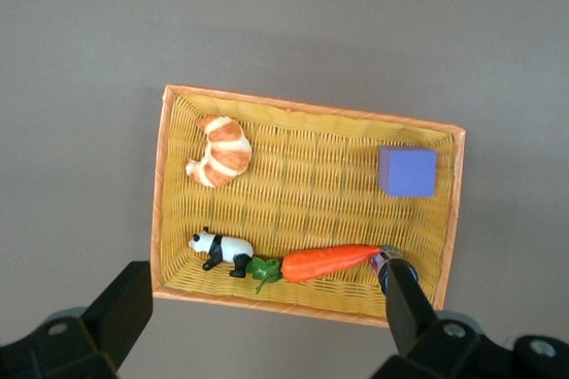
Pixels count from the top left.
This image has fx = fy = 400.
(1) Should the hand be moved left or right to match up with the basket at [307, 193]?
A: right B: left
Solution: A: right
(2) What's the sideways correction so the jaws line up with the croissant?
A: right: 0.078 meters B: left: 0.078 meters
Solution: B: left: 0.078 meters
(3) What is the distance between the camera and the croissant?
A: 0.362 meters B: 0.524 meters
Solution: B: 0.524 meters
(4) Along the approach axis, how far is the basket ahead of the jaws?
A: 0.413 meters B: 0.189 meters
Solution: A: 0.413 meters
